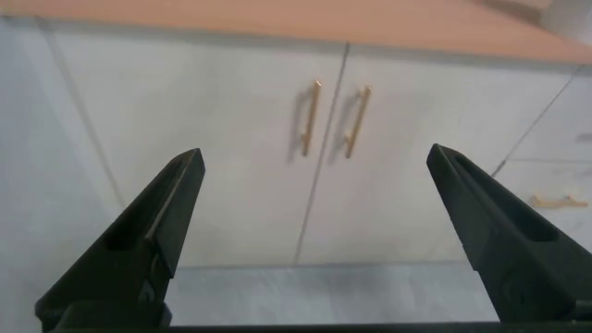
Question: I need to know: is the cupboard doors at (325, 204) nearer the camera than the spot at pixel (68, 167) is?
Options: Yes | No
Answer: No

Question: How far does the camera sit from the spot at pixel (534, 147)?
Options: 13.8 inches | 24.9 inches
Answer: 24.9 inches

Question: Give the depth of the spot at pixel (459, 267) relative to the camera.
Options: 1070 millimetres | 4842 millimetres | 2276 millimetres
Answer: 1070 millimetres

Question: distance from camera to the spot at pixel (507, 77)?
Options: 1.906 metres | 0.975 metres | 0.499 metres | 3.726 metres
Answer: 0.499 metres

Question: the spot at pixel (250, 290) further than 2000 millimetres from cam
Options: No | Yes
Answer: No

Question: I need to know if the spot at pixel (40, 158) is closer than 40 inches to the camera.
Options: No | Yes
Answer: Yes

